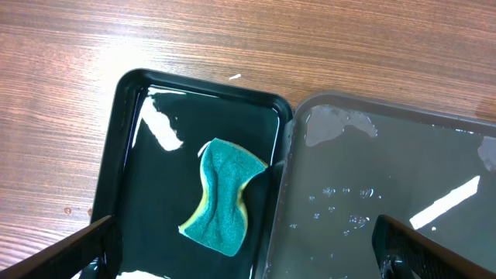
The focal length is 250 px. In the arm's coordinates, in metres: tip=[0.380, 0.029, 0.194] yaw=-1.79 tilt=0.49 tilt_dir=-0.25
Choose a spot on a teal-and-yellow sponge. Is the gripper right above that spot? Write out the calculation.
Teal-and-yellow sponge: at (225, 197)
Going straight down, the gripper lands at: (245, 176)
Gap right in the picture ≈ -0.020 m
Gap up in the picture ≈ -0.022 m
Picture right, in the arm's axes = (cos(yaw), sin(yaw)) = (cos(-1.79), sin(-1.79)) = (-0.217, -0.976)
Picture up, in the arm's axes = (-sin(yaw), cos(yaw)) = (0.976, -0.217)
Move = gap right × picture right + gap up × picture up = -0.020 × (-0.217, -0.976) + (-0.022) × (0.976, -0.217) = (-0.017, 0.024) m
Target = tip + move = (0.380, 0.029) + (-0.017, 0.024) = (0.363, 0.053) m
Distance to move = √((-0.017)² + 0.024²) = 0.029 m
Lined up (within 0.02 m)? 0.029 ≥ 0.02, so no
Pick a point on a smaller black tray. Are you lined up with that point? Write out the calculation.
Smaller black tray: at (132, 156)
Going straight down, the gripper lands at: (245, 176)
Gap right in the picture ≈ -0.132 m
Gap up in the picture ≈ 0.020 m
Picture right, in the arm's axes = (cos(yaw), sin(yaw)) = (cos(-1.79), sin(-1.79)) = (-0.217, -0.976)
Picture up, in the arm's axes = (-sin(yaw), cos(yaw)) = (0.976, -0.217)
Move = gap right × picture right + gap up × picture up = -0.132 × (-0.217, -0.976) + 0.020 × (0.976, -0.217) = (0.048, 0.124) m
Target = tip + move = (0.380, 0.029) + (0.048, 0.124) = (0.428, 0.153) m
Distance to move = √(0.048² + 0.124²) = 0.133 m
Lined up (within 0.02 m)? 0.133 ≥ 0.02, so no
